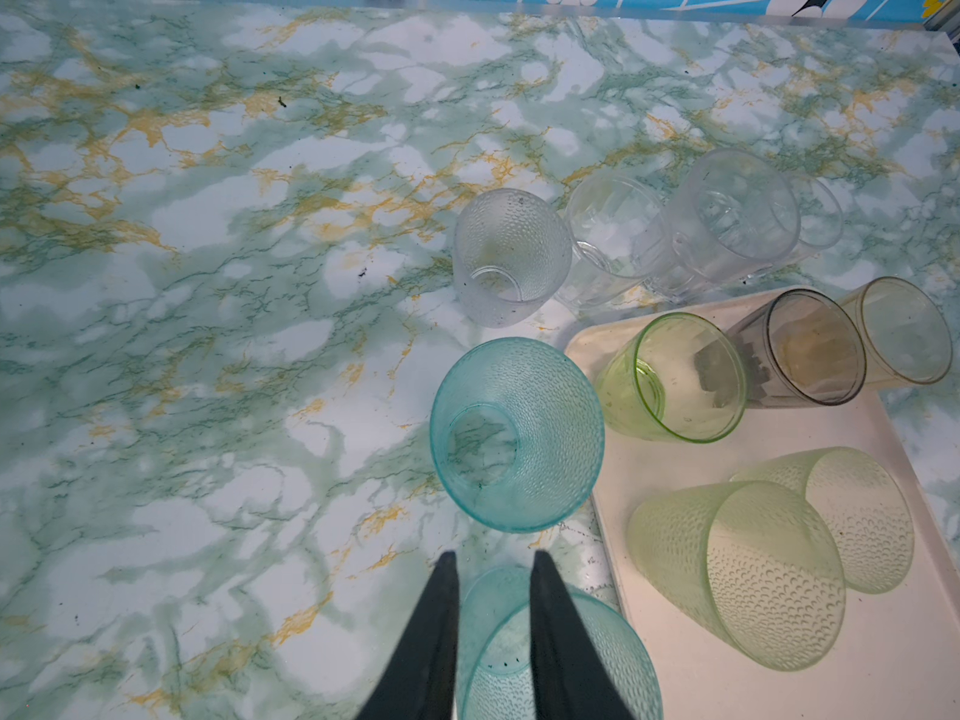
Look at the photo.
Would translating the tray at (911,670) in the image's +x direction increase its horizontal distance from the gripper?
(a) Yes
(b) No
(a) Yes

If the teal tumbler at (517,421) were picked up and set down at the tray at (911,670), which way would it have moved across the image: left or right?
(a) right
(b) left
(a) right

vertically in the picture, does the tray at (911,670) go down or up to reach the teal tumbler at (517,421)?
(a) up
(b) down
(a) up

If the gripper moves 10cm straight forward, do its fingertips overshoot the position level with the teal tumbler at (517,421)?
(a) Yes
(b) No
(b) No

